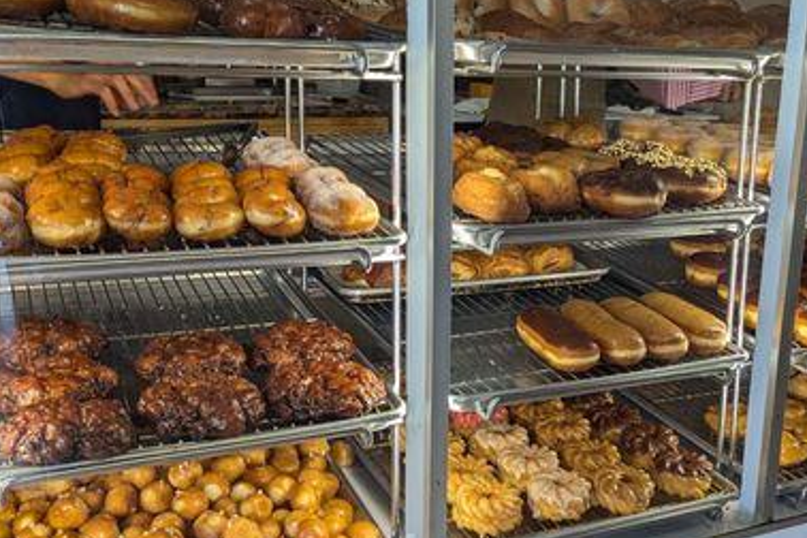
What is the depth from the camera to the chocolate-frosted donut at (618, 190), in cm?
214.6
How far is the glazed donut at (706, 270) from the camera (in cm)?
268.8
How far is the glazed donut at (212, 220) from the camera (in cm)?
180.7
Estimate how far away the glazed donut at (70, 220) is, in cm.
168.5
